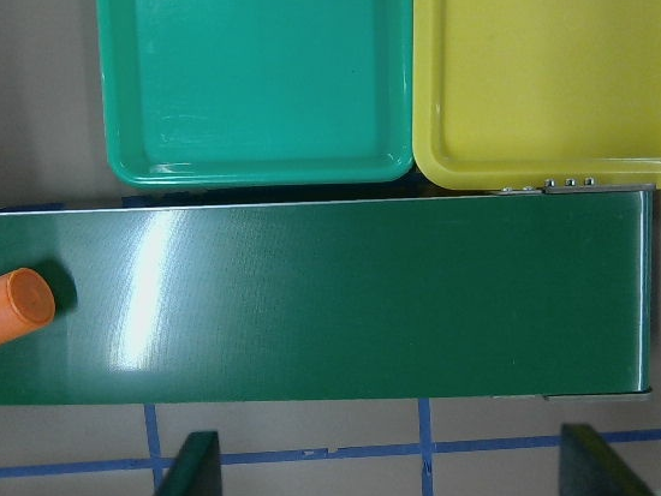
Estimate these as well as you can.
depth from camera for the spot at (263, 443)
~50.7 cm.
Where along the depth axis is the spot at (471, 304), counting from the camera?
~40.8 cm.
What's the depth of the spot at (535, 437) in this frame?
~49.2 cm.
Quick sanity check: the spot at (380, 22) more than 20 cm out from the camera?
Yes.
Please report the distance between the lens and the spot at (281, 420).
~50.3 cm.
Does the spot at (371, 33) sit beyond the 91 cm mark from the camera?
No.
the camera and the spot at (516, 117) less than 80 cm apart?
Yes.
